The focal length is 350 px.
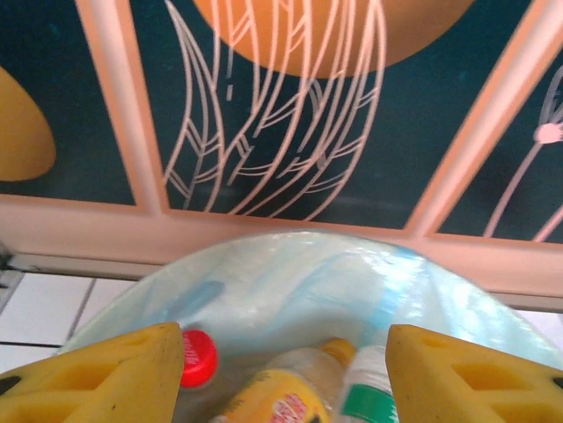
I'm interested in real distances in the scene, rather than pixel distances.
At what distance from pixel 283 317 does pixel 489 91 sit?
0.896 ft

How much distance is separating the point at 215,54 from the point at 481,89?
9.43 inches

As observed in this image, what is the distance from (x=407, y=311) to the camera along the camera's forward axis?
0.203 m

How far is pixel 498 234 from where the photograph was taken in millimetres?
462

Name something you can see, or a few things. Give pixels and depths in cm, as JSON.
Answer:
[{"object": "wall", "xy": [265, 133], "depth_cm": 35.6}]

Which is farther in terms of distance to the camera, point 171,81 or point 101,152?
point 101,152

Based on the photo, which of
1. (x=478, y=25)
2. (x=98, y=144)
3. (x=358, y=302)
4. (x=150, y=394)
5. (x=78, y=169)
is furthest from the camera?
(x=78, y=169)

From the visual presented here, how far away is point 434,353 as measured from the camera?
7.2 cm

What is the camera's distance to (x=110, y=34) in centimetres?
28.8

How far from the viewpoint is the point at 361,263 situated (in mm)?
202

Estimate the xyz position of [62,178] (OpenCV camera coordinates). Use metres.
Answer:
(-0.260, -0.042, 0.413)

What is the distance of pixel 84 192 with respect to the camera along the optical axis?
43.0 cm

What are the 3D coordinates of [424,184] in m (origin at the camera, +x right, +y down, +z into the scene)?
(0.167, -0.033, 0.400)

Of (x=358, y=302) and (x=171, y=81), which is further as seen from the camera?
(x=171, y=81)

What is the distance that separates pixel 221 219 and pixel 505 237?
38.2cm

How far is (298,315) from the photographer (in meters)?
0.231

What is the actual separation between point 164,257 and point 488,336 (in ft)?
1.474

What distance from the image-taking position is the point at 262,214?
449mm
